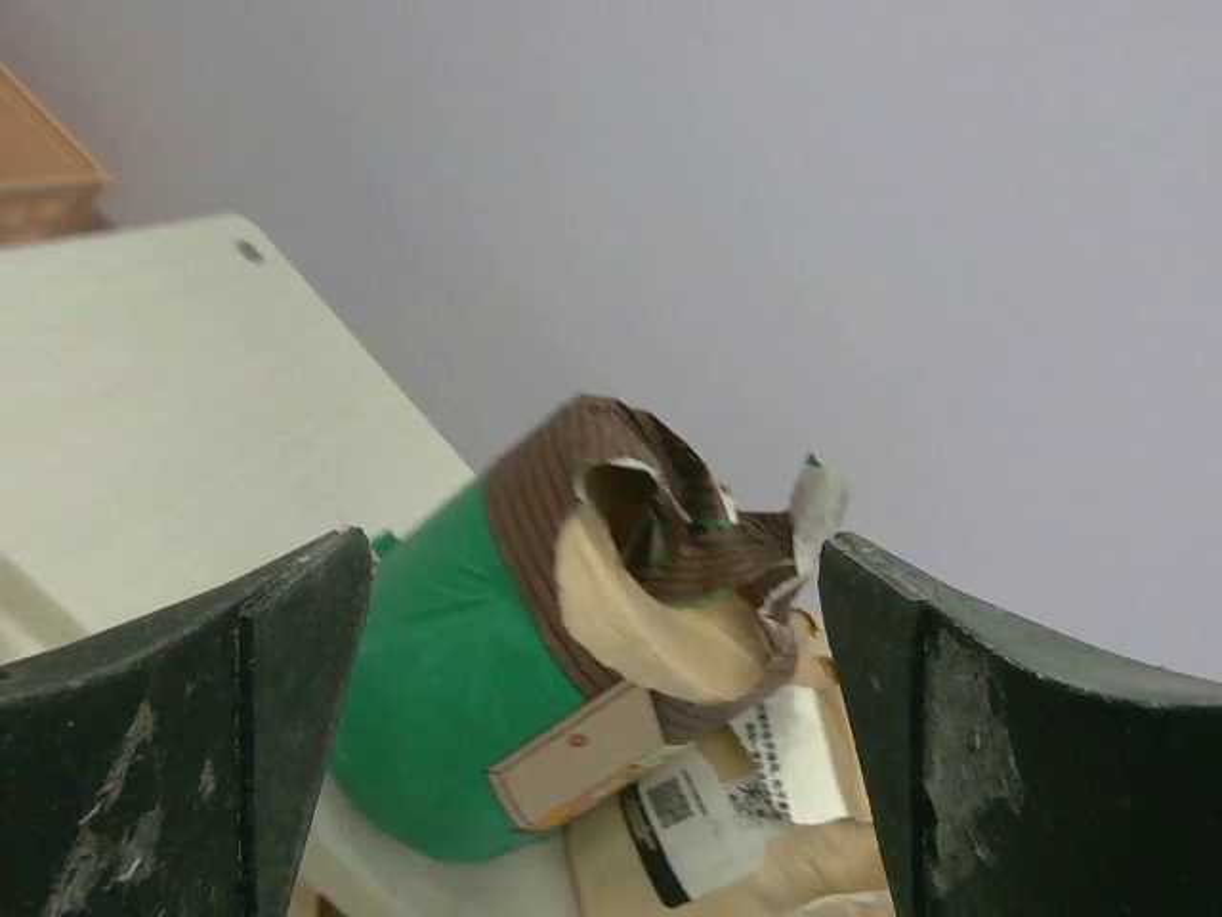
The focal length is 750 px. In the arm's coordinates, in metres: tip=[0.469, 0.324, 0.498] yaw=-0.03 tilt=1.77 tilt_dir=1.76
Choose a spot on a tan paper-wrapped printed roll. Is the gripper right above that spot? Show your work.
Tan paper-wrapped printed roll: pixel (766, 870)
Going straight down, the gripper lands at: (229, 800)
Offset right in the image: about 0.146 m
Offset up in the image: about 0.012 m, after correcting for the viewing angle (in raw pixels, the point is below the landing spot)
Image right, in the arm's axes = (cos(yaw), sin(yaw)) = (cos(-0.03), sin(-0.03)) = (1.000, -0.030)
Image up, in the arm's axes = (-sin(yaw), cos(yaw)) = (0.030, 1.000)
Move = offset right * image right + offset up * image up = 0.146 * (1.000, -0.030) + 0.012 * (0.030, 1.000) = (0.146, 0.008) m
Target = tip + move = (0.469, 0.324) + (0.146, 0.008) = (0.615, 0.332) m
Length of the move = sqrt(0.146^2 + 0.008^2) = 0.146 m
Lined up (within 0.02 m)? 0.146 >= 0.02, so no
